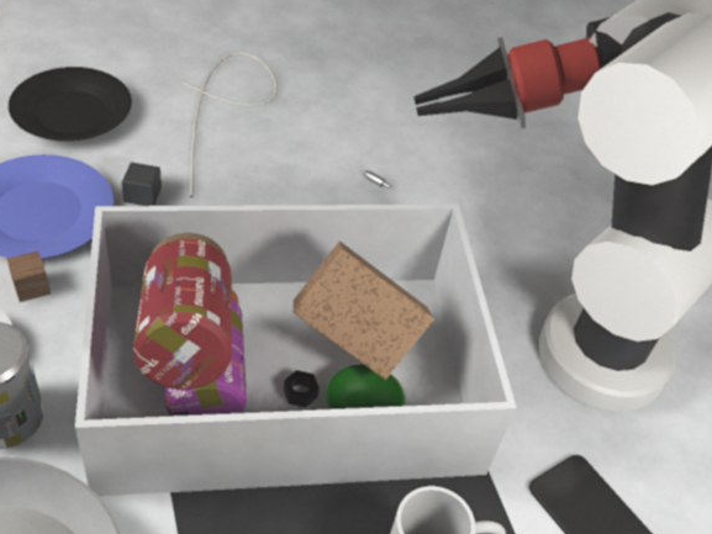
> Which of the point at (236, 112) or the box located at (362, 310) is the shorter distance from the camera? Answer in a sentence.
It's the box located at (362, 310).
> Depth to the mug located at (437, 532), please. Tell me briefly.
About 81.6 cm from the camera.
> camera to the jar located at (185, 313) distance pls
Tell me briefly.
Roughly 73.5 cm from the viewpoint.
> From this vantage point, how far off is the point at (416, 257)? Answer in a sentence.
The depth is 101.6 cm.
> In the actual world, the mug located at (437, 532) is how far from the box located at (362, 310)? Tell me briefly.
About 21.9 cm.
